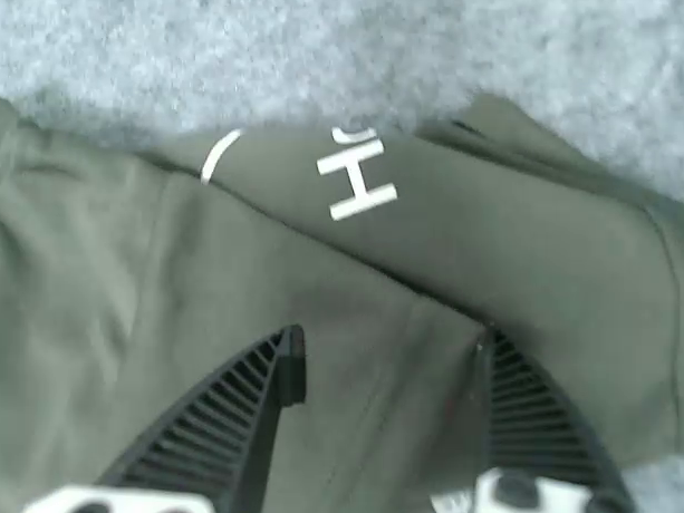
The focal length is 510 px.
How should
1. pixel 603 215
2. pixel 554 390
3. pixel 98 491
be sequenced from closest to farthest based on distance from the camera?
pixel 98 491, pixel 554 390, pixel 603 215

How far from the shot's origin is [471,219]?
0.159 meters

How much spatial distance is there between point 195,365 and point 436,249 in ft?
0.289

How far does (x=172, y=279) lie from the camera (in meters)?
0.169

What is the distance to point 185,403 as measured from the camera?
98mm

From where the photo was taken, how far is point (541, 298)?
0.511ft

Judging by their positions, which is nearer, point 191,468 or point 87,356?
point 191,468

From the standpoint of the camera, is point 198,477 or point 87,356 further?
point 87,356

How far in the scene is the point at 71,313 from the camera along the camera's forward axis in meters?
0.182

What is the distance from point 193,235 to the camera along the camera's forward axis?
16.8 cm

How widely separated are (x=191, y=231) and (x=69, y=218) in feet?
0.158

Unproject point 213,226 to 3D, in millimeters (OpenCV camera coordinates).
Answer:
(-43, -10, 168)

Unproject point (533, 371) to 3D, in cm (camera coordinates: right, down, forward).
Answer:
(4.0, 2.4, 10.8)

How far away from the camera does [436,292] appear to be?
0.536 feet

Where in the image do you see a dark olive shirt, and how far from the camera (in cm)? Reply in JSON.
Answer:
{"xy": [483, 245], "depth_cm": 15.9}

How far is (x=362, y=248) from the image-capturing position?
6.51 inches

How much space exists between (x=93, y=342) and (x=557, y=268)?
15.8 cm

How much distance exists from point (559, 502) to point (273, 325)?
10.5 centimetres
